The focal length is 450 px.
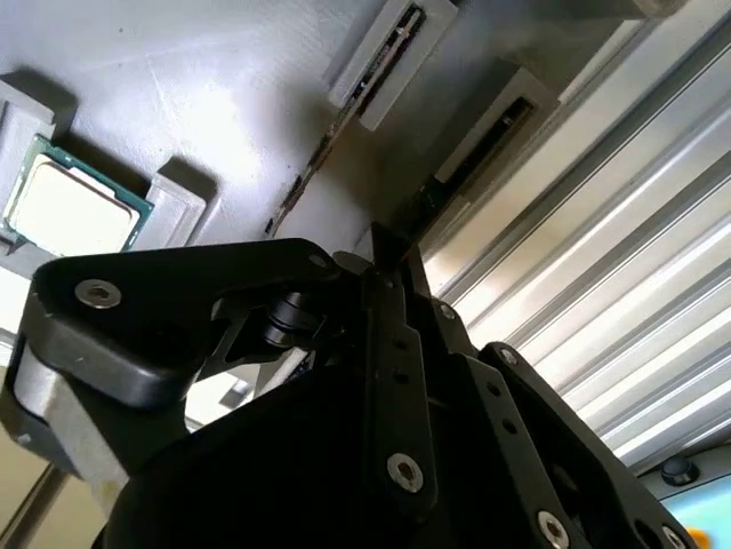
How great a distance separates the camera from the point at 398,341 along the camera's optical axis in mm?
92

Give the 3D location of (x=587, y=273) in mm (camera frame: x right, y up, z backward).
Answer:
(89, 0, -178)

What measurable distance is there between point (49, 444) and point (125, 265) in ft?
0.103

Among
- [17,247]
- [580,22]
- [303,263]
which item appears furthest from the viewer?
[17,247]

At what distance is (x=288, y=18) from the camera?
0.125m

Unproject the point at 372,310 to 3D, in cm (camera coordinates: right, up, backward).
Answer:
(0.2, -0.8, -10.0)

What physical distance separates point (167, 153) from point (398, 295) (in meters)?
0.089

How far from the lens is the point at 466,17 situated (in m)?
0.126

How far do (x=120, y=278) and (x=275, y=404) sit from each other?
3.4cm

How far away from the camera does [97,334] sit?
0.066 m

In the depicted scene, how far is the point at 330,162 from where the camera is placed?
0.482ft

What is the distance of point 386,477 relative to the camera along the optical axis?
2.38 inches

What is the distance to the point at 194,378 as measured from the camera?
7.2 cm

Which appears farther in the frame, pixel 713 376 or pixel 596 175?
pixel 713 376

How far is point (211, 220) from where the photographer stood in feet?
0.509

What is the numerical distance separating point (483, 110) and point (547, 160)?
1.26 inches

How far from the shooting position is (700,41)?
0.449 feet

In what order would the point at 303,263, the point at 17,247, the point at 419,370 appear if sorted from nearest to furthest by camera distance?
the point at 419,370
the point at 303,263
the point at 17,247

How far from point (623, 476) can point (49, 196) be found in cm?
16.8

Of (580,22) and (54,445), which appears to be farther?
(580,22)

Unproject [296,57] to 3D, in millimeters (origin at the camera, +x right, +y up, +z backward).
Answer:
(-20, 63, -131)

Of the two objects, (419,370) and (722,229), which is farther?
(722,229)

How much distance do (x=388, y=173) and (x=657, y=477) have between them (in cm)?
21.8
